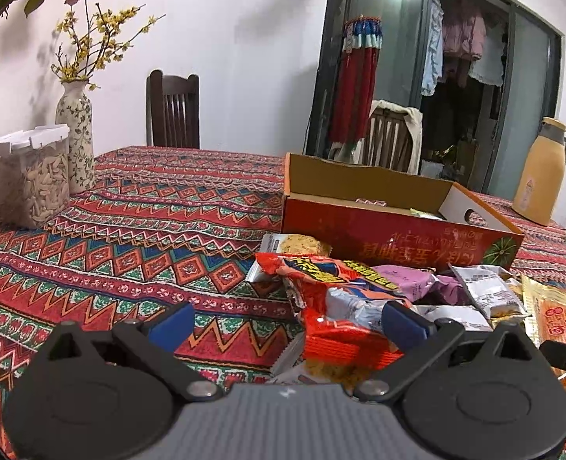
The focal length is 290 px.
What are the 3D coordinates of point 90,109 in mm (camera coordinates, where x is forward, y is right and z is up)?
(388, -325, 203)

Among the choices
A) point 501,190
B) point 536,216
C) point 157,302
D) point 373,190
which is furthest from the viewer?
point 501,190

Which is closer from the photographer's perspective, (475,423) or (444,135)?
(475,423)

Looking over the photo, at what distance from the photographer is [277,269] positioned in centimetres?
21.3

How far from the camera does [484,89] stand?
3055 millimetres

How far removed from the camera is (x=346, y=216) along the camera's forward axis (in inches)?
11.33

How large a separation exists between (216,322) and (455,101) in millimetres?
4168

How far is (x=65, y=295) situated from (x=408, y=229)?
34.6cm

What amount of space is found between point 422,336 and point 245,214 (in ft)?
1.11

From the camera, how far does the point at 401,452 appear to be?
0.125 ft

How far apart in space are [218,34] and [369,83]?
0.88 meters

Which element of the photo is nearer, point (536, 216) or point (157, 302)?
point (157, 302)

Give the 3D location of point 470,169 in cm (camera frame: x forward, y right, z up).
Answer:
(335.3, 254.7, 83.0)

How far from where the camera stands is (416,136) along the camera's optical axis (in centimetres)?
160.9

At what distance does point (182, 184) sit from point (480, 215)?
50.9cm

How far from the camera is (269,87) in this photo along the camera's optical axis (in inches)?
71.33

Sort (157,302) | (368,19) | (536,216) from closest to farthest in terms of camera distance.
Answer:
(157,302) < (536,216) < (368,19)

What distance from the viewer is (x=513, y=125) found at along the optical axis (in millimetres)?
1856

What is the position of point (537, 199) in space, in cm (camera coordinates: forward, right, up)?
(59.3, 71.3, 8.7)

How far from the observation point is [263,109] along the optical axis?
187.0cm

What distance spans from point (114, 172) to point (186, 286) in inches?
15.65

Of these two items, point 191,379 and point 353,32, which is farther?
point 353,32

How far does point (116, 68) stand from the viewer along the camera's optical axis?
581mm
